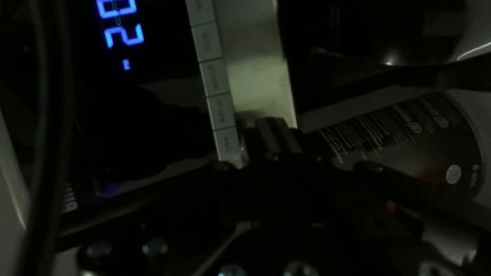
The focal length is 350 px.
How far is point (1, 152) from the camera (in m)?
0.137
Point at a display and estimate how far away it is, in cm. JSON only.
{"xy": [120, 10], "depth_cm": 14.5}
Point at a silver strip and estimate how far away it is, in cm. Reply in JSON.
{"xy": [252, 37], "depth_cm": 16.3}
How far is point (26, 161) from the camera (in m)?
0.140
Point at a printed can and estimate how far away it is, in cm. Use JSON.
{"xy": [418, 143], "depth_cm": 31.3}
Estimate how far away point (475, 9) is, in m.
0.152
